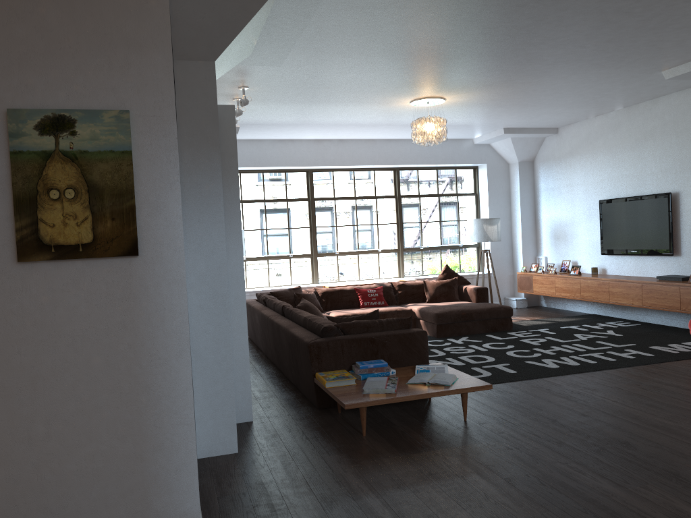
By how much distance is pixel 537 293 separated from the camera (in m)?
9.85

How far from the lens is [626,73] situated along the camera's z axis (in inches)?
256

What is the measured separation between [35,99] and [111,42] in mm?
383

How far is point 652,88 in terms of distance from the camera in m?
7.28

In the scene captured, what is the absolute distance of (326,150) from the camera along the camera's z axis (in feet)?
31.9

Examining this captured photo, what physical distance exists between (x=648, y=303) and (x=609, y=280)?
762 millimetres

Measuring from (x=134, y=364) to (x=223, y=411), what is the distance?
1.48m

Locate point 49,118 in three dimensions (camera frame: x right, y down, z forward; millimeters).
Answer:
(-1174, -558, 2374)

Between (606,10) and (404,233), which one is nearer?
(606,10)

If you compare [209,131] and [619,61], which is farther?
[619,61]

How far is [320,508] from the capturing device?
3.04 m

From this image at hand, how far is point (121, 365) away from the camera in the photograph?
2.50 meters

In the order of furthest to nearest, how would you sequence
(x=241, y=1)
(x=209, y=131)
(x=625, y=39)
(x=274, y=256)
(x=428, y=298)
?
(x=274, y=256)
(x=428, y=298)
(x=625, y=39)
(x=209, y=131)
(x=241, y=1)

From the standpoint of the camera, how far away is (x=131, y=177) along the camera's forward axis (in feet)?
8.09

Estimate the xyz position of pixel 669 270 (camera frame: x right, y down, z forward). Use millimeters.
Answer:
(4231, 154, 7809)

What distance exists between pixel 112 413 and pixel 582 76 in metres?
5.97

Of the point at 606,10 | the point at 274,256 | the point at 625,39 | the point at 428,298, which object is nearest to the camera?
the point at 606,10

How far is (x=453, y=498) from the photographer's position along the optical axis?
3.07 metres

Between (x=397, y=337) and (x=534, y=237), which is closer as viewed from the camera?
(x=397, y=337)

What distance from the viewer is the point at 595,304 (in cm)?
920

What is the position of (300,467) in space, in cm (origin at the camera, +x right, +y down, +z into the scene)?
(-27, 126, 361)

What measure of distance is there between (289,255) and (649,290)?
534cm

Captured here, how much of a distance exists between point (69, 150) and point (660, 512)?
10.1 feet
